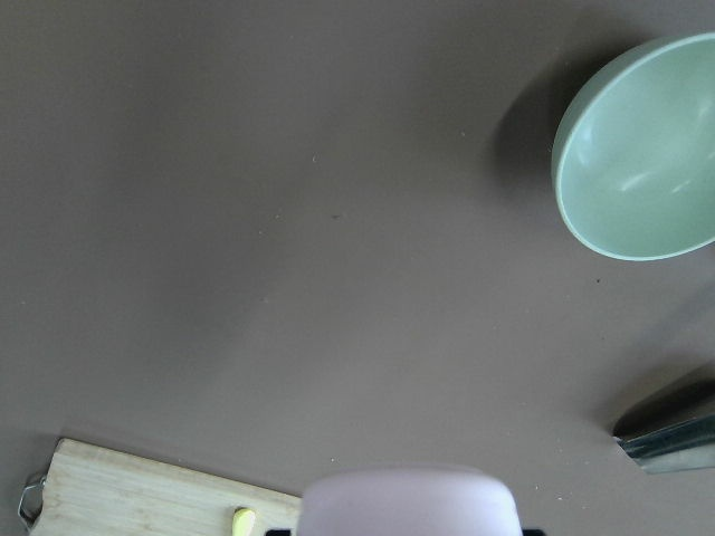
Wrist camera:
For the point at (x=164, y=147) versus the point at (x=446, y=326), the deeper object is the point at (x=446, y=326).
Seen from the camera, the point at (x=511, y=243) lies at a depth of 38.0 cm.
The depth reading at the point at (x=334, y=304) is 40.8 cm.
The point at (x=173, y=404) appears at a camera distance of 47.0 cm.
